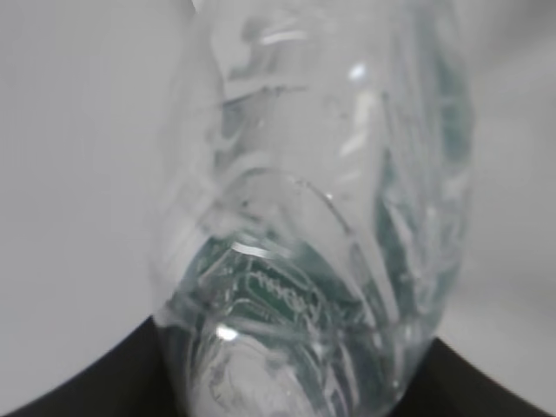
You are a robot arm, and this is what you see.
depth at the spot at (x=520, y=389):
275 mm
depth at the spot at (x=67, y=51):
311 mm
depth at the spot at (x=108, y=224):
306 mm
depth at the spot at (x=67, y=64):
311 mm
